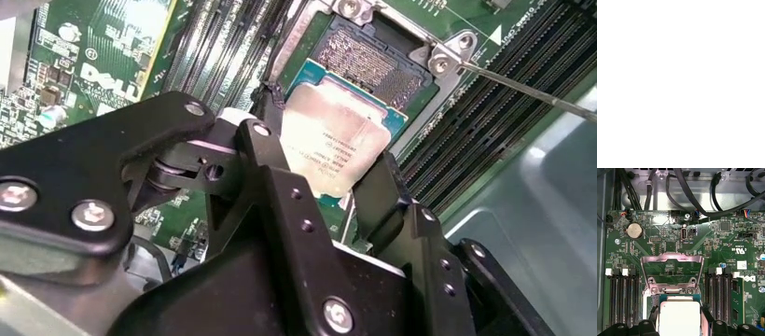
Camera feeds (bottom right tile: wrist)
**Question:** For my lab report, what is the width of the coin battery at column 634, row 231 (metres)?
**Answer:** about 0.023 m

**Question:** farther from camera: the coin battery at column 634, row 231 or the cpu at column 679, row 317?
**Answer:** the coin battery

**Question:** what is distance of the green motherboard at column 728, row 237 to the camera
Measure in metres.
**Answer:** about 0.191 m

